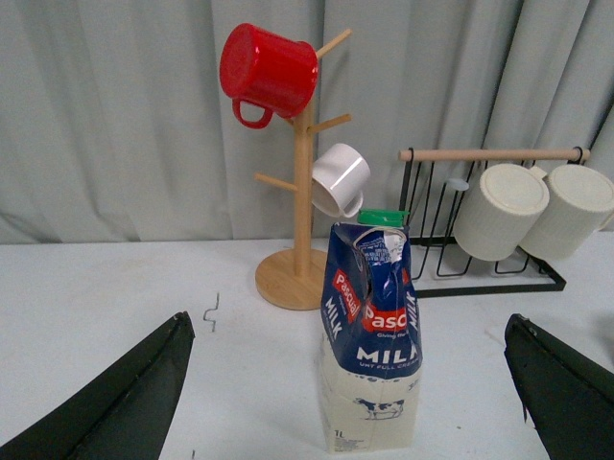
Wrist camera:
<question>To crop this photo so the cup at pixel (342, 172) stays in but the small glossy white mug at pixel (580, 206) is cut off, which side should I trim from, right or left?</question>
<answer>Right</answer>
<question>As seen from the camera, a string stretched from the gripper to the small glossy white mug at pixel (580, 206) would run in which direction, left or right?</question>
<answer>Right</answer>
